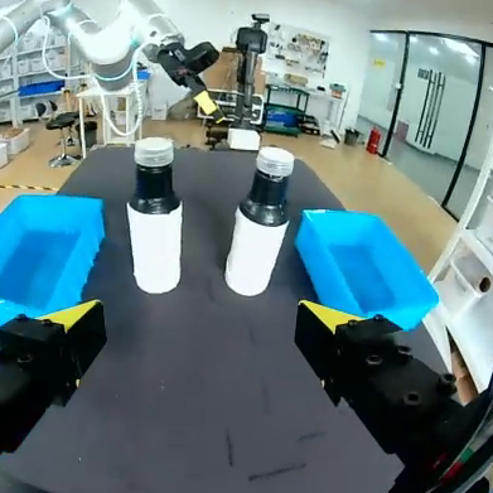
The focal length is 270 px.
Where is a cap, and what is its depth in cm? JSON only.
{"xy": [155, 150], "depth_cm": 24.8}
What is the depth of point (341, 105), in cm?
418.7
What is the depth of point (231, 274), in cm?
35.9
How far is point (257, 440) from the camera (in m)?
0.191
